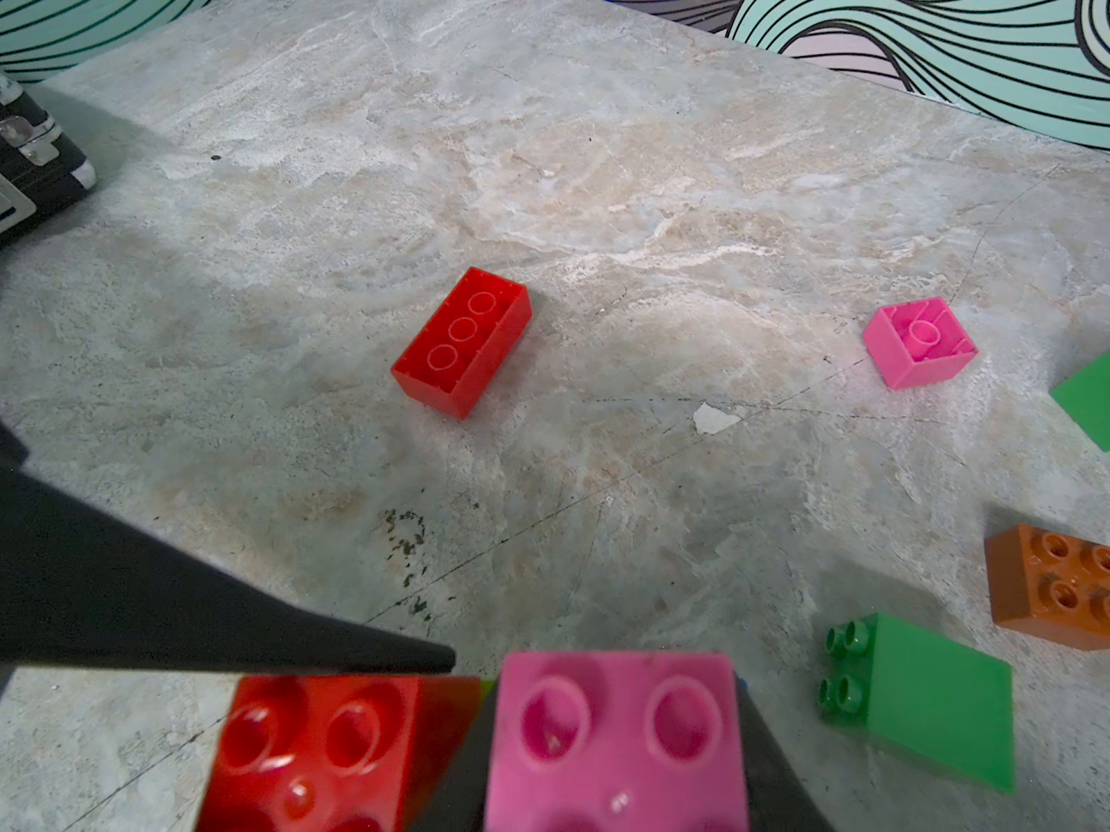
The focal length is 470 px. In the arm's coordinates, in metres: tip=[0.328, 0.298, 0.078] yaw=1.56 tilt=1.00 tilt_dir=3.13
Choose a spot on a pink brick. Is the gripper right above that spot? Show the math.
Pink brick: pixel (617, 742)
Spot straight below the gripper: (609, 678)
Gap right in the picture ≈ 0.000 m
Gap up in the picture ≈ -0.008 m
Picture right, in the arm's axes = (cos(yaw), sin(yaw)) = (cos(1.56), sin(1.56)) = (0.011, 1.000)
Picture up, in the arm's axes = (-sin(yaw), cos(yaw)) = (-1.000, 0.011)
Move = gap right × picture right + gap up × picture up = 0.000 × (0.011, 1.000) + (-0.008) × (-1.000, 0.011) = (0.008, 0.000) m
Target = tip + move = (0.328, 0.298) + (0.008, 0.000) = (0.336, 0.298) m
Length of the move = √(0.008² + 0.000²) = 0.008 m
Lined up (within 0.02 m)? 0.008 < 0.02, so yes
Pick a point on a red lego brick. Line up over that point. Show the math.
Red lego brick: pixel (332, 749)
Spot straight below the gripper: (609, 678)
Gap right in the picture ≈ -0.042 m
Gap up in the picture ≈ -0.010 m
Picture right, in the arm's axes = (cos(yaw), sin(yaw)) = (cos(1.56), sin(1.56)) = (0.011, 1.000)
Picture up, in the arm's axes = (-sin(yaw), cos(yaw)) = (-1.000, 0.011)
Move = gap right × picture right + gap up × picture up = -0.042 × (0.011, 1.000) + (-0.010) × (-1.000, 0.011) = (0.010, -0.042) m
Target = tip + move = (0.328, 0.298) + (0.010, -0.042) = (0.338, 0.256) m
Length of the move = √(0.010² + (-0.042)²) = 0.043 m
Lined up already (within 0.02 m)? 0.043 ≥ 0.02, so no
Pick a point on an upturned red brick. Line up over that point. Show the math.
Upturned red brick: pixel (462, 342)
Spot straight below the gripper: (609, 678)
Gap right in the picture ≈ -0.065 m
Gap up in the picture ≈ 0.123 m
Picture right, in the arm's axes = (cos(yaw), sin(yaw)) = (cos(1.56), sin(1.56)) = (0.011, 1.000)
Picture up, in the arm's axes = (-sin(yaw), cos(yaw)) = (-1.000, 0.011)
Move = gap right × picture right + gap up × picture up = -0.065 × (0.011, 1.000) + 0.123 × (-1.000, 0.011) = (-0.124, -0.064) m
Target = tip + move = (0.328, 0.298) + (-0.124, -0.064) = (0.204, 0.234) m
Length of the move = √((-0.124)² + (-0.064)²) = 0.140 m
Lined up already (within 0.02 m)? 0.140 ≥ 0.02, so no
